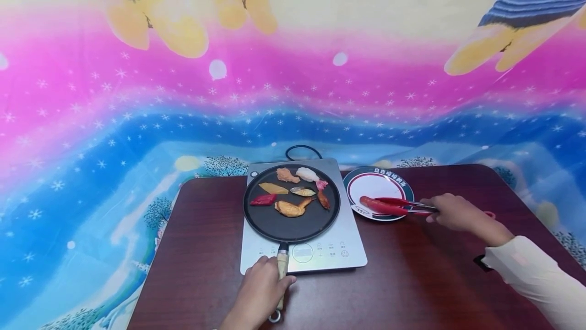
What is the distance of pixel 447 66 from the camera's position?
39.1cm

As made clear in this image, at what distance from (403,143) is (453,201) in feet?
0.759

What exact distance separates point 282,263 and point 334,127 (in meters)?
0.385

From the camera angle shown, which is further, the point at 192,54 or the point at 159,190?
the point at 159,190

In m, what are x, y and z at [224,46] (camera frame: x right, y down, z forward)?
(-0.126, -0.254, 0.414)

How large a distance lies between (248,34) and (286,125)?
257 mm

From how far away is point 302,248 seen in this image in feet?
1.601

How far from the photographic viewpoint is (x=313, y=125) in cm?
58.6

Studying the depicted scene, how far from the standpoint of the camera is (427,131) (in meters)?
0.583

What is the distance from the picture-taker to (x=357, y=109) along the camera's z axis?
50.3 cm

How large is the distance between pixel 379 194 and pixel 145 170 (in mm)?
637

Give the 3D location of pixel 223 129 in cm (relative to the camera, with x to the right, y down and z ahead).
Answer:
(-16.9, -10.0, 54.8)

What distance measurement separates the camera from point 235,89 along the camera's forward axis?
0.470 meters

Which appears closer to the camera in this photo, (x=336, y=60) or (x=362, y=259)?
(x=336, y=60)

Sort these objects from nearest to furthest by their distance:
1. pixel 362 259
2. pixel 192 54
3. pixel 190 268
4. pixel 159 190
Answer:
1. pixel 192 54
2. pixel 362 259
3. pixel 190 268
4. pixel 159 190

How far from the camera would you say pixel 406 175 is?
0.902 meters

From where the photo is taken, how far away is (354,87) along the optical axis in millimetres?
454

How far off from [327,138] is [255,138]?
20.8 cm

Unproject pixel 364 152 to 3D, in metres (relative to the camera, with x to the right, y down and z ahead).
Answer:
(0.229, -0.043, 0.663)

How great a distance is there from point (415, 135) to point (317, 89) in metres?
0.309

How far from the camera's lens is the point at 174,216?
0.610 m

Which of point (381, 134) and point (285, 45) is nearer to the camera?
point (285, 45)

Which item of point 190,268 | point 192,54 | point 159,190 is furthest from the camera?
point 159,190
